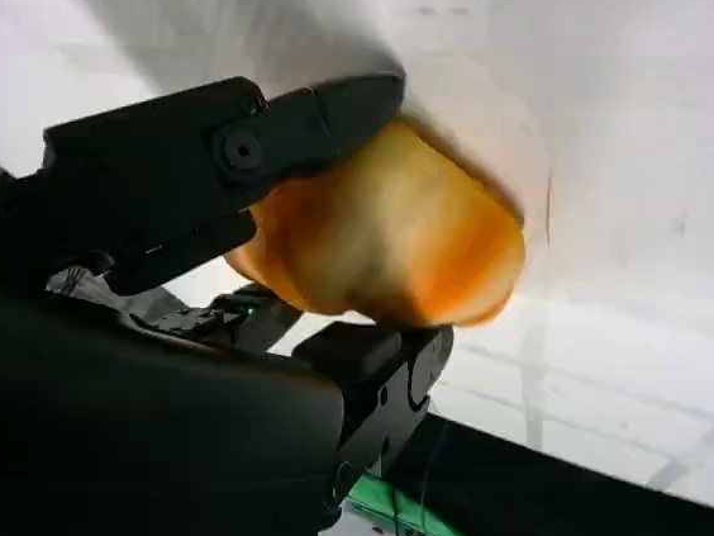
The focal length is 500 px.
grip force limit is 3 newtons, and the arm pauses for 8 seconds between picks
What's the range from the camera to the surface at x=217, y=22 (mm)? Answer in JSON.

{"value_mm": 127}

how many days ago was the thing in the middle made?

i can't tell how old it is from a photo.

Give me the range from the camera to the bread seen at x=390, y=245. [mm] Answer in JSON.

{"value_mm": 114}

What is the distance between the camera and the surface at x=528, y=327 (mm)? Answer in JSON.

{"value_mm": 210}

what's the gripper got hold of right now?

what looks like a bread roll

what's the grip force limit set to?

3 newtons

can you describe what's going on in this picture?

a black robot gripper is around a golden-brown, bread-like item over a white surface, with a dark area and a bit of green at the bottom.

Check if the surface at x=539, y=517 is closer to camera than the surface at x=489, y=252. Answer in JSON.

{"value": false}

